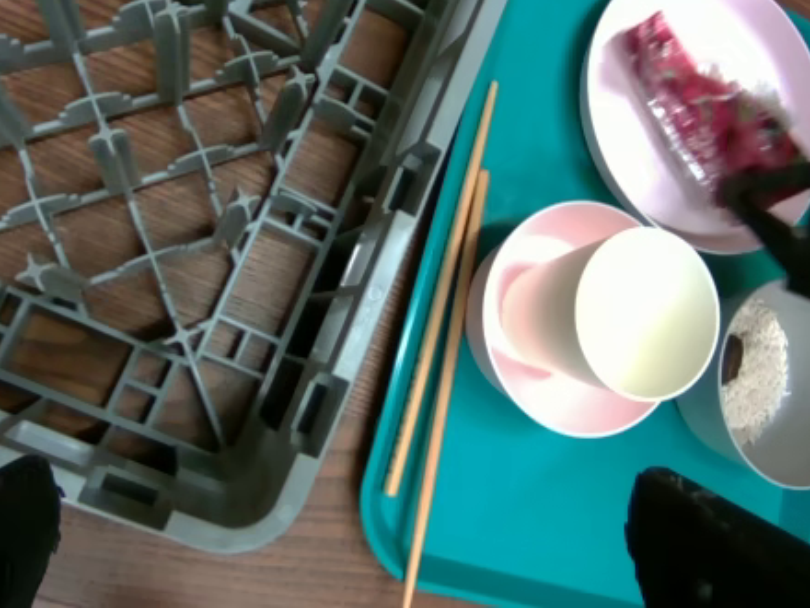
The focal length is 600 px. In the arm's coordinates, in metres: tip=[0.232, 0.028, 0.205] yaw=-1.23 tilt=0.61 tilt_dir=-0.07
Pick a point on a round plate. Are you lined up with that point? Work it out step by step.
Round plate: at (731, 24)
Where the gripper would land if lowered vertically: (227, 386)
Error right in the image ≈ 0.317 m
Error up in the image ≈ 0.230 m
Image right, in the arm's axes = (cos(yaw), sin(yaw)) = (cos(-1.23), sin(-1.23)) = (0.334, -0.942)
Image up, in the arm's axes = (-sin(yaw), cos(yaw)) = (0.942, 0.334)
Move = error right * image right + error up * image up = 0.317 * (0.334, -0.942) + 0.230 * (0.942, 0.334) = (0.323, -0.222) m
Target = tip + move = (0.232, 0.028) + (0.323, -0.222) = (0.555, -0.194) m
Distance to move = sqrt(0.323^2 + (-0.222)^2) = 0.392 m
Lined up (within 0.02 m)? 0.392 >= 0.02, so no
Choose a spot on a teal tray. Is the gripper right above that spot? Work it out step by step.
Teal tray: at (525, 549)
Where the gripper would land if lowered vertically: (227, 386)
Error right in the image ≈ 0.167 m
Error up in the image ≈ -0.093 m
Image right, in the arm's axes = (cos(yaw), sin(yaw)) = (cos(-1.23), sin(-1.23)) = (0.334, -0.942)
Image up, in the arm's axes = (-sin(yaw), cos(yaw)) = (0.942, 0.334)
Move = error right * image right + error up * image up = 0.167 * (0.334, -0.942) + (-0.093) * (0.942, 0.334) = (-0.032, -0.188) m
Target = tip + move = (0.232, 0.028) + (-0.032, -0.188) = (0.200, -0.160) m
Distance to move = sqrt((-0.032)^2 + (-0.188)^2) = 0.191 m
Lined up (within 0.02 m)? 0.191 >= 0.02, so no
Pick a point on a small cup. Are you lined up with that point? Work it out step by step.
Small cup: at (612, 310)
Where the gripper would land if lowered vertically: (227, 386)
Error right in the image ≈ 0.159 m
Error up in the image ≈ 0.037 m
Image right, in the arm's axes = (cos(yaw), sin(yaw)) = (cos(-1.23), sin(-1.23)) = (0.334, -0.942)
Image up, in the arm's axes = (-sin(yaw), cos(yaw)) = (0.942, 0.334)
Move = error right * image right + error up * image up = 0.159 * (0.334, -0.942) + 0.037 * (0.942, 0.334) = (0.088, -0.137) m
Target = tip + move = (0.232, 0.028) + (0.088, -0.137) = (0.320, -0.109) m
Distance to move = sqrt(0.088^2 + (-0.137)^2) = 0.163 m
Lined up (within 0.02 m)? 0.163 >= 0.02, so no
